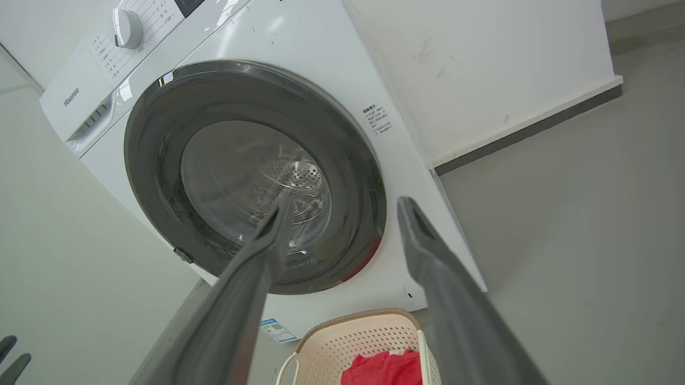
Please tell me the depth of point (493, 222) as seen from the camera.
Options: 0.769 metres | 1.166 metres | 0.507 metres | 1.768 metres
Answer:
0.769 metres
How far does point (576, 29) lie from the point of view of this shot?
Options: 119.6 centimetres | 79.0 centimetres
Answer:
79.0 centimetres
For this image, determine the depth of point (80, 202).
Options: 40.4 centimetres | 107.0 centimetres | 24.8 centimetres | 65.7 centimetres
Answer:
107.0 centimetres
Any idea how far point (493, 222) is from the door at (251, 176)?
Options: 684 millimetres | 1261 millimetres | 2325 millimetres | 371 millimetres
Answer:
684 millimetres
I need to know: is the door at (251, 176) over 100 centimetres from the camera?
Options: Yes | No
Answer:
No
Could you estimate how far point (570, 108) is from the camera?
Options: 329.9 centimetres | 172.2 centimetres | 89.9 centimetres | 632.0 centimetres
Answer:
89.9 centimetres
